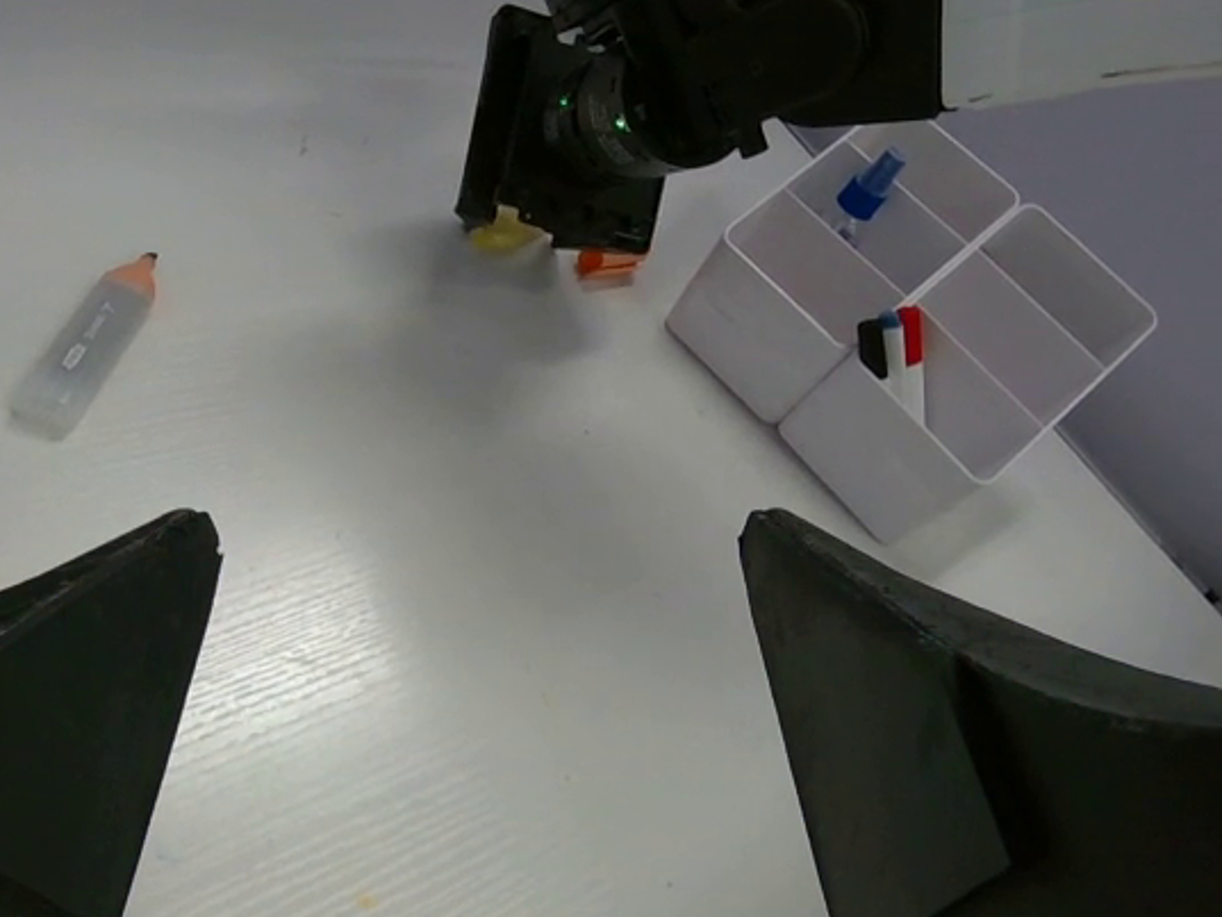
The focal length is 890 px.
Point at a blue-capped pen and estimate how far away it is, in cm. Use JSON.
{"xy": [868, 194], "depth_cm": 48.8}
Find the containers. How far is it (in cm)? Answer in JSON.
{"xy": [1052, 337], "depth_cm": 47.4}
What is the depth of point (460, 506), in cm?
39.4
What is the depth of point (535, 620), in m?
0.375
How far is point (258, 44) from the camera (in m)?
0.535
